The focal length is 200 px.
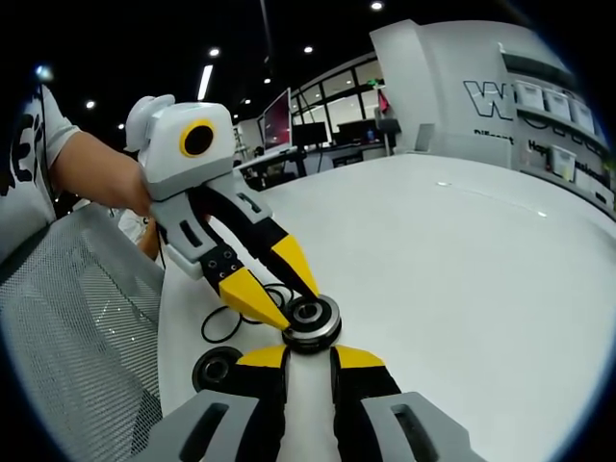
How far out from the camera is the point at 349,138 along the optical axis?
2.560m

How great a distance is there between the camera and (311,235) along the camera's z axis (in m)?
0.284

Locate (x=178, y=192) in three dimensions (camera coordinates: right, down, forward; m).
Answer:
(-0.101, -0.041, 0.128)

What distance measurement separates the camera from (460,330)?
0.106m

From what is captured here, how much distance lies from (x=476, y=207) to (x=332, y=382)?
1.183 ft

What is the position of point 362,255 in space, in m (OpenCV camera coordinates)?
(0.056, 0.011, 0.216)

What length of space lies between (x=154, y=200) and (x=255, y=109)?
5270 millimetres

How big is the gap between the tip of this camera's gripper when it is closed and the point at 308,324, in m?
0.011

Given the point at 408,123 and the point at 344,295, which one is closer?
the point at 344,295

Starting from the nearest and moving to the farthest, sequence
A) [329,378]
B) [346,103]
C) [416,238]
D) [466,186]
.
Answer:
1. [329,378]
2. [416,238]
3. [466,186]
4. [346,103]

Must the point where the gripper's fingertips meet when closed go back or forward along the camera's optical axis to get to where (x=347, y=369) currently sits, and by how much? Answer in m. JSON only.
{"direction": "back", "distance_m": 0.047}

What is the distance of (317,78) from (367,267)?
436.8 centimetres

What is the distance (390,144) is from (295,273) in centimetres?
265.8

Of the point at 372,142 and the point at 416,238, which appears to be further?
the point at 372,142

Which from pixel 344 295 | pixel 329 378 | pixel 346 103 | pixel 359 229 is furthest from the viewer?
pixel 346 103

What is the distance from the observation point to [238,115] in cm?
405.1

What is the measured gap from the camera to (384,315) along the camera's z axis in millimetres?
140

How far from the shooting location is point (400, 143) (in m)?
2.131

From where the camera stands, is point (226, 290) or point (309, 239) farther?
point (309, 239)

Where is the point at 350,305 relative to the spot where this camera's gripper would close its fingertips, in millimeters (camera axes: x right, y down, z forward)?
(28, -13, 31)

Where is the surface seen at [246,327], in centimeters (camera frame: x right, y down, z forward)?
(-5.3, 6.9, 15.4)

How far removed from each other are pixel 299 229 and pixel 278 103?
68.1cm

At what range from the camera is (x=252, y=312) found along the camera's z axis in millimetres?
115

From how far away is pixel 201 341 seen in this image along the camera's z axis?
0.471ft

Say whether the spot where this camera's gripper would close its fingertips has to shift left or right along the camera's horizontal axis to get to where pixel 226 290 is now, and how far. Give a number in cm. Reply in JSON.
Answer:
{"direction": "left", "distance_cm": 5.4}

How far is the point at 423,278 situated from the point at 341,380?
0.132 metres

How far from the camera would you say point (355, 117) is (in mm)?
3315
